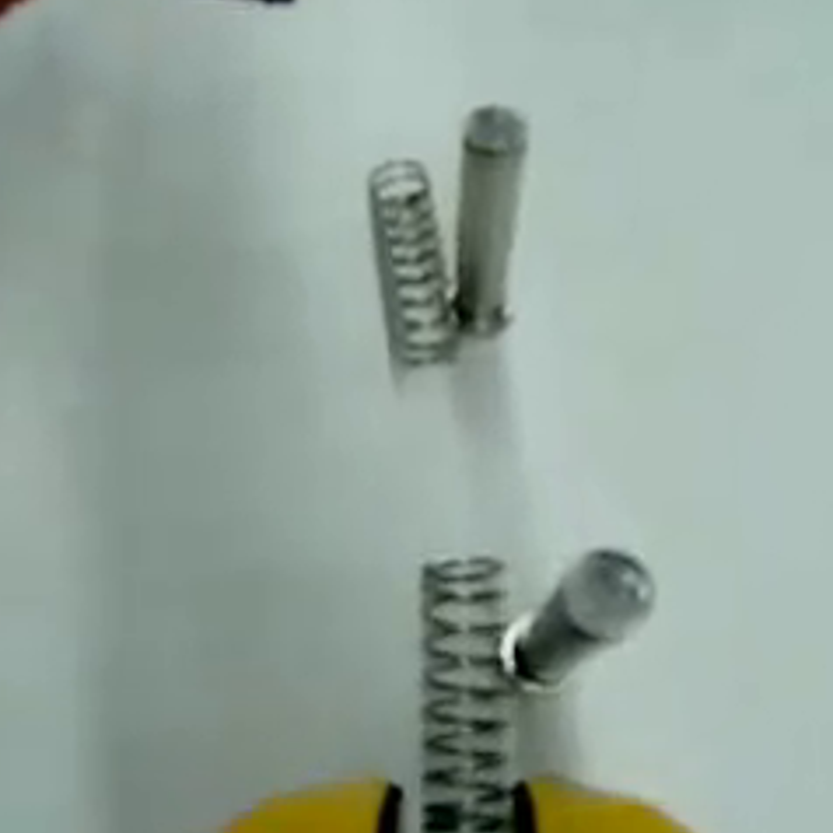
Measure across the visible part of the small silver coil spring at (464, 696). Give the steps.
Actual size ≈ 1.6 cm
Opposite edges: (425, 696), (512, 696)
Apparent size = 512 - 425 = 87 px
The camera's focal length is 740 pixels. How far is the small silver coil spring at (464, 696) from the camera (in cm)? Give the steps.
Distance = focal length * actual size / apparent size = 740 * 1.6 / 87 = 13.6 cm
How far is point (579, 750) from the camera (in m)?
0.129
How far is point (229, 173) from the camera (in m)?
0.187
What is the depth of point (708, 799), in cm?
12.6
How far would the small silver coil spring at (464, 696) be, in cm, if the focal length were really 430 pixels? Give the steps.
Distance = focal length * actual size / apparent size = 430 * 1.6 / 87 = 7.9 cm
